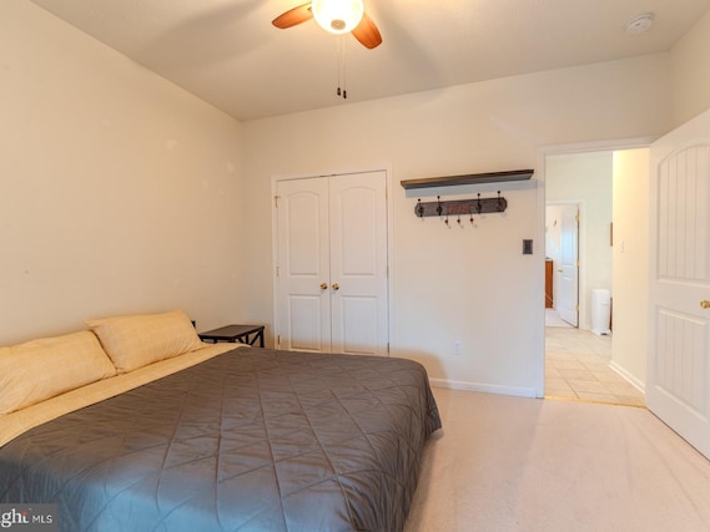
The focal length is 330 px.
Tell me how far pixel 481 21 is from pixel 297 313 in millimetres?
2998

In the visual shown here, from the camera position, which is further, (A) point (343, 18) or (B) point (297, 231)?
(B) point (297, 231)

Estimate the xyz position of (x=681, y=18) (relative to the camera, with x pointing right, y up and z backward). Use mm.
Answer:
(2142, 1625, -2082)

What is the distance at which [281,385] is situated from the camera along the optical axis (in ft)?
6.13

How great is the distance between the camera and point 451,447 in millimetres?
2124

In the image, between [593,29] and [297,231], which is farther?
[297,231]

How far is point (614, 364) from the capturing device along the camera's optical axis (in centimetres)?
345

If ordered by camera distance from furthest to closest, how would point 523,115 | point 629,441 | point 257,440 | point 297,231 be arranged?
point 297,231
point 523,115
point 629,441
point 257,440

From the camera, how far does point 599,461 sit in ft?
6.32

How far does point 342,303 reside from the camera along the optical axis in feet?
11.4

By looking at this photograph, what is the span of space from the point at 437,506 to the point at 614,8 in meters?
3.08

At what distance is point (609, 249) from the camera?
4962mm

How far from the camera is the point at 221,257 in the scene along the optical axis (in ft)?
11.6

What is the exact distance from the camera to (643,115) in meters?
2.53

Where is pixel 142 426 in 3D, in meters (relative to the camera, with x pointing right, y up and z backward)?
(-0.87, -0.67, -1.42)

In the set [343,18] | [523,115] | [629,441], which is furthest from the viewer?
[523,115]

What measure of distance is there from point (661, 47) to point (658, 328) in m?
2.10

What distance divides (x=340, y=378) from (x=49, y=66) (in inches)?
103

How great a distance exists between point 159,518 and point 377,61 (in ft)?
9.72

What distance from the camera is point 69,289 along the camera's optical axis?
2255mm

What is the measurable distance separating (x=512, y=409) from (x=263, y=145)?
3.55m

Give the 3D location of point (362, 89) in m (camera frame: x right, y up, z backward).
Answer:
(0.08, 1.63, -3.06)

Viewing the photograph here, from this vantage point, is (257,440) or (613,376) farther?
(613,376)
